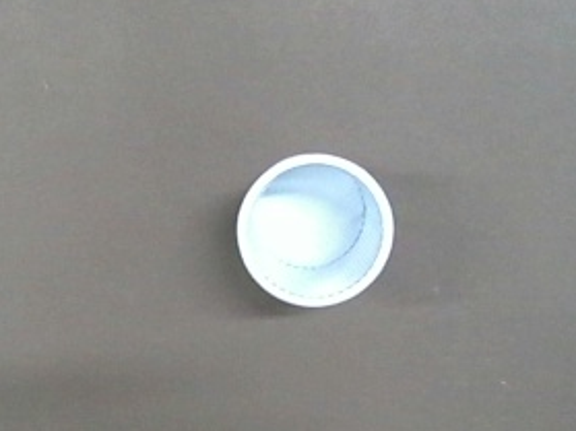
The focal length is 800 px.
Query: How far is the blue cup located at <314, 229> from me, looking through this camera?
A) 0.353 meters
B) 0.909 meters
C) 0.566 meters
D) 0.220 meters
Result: C) 0.566 meters
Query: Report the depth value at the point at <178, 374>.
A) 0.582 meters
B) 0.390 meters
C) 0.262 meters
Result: A) 0.582 meters
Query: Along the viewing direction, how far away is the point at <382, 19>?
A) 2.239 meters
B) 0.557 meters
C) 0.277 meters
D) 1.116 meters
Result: B) 0.557 meters
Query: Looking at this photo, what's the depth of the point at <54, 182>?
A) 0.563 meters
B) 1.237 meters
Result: A) 0.563 meters
